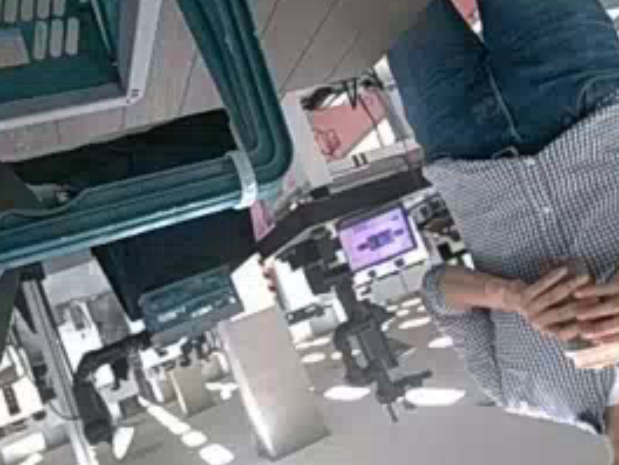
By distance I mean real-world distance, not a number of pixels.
est. distance the point at 418,50 to the point at 341,12: 0.433 m
the point at 153,62 depth estimate: 0.598 m
the point at 366,184 vs the point at 585,120 closest: the point at 585,120
measured depth of the point at 500,34: 1.002 m
the point at 418,50 range from camera: 1.055 m
the point at 535,81 z-depth: 0.951 m
3D distance between the point at 500,34 and the point at 153,62: 0.695 m
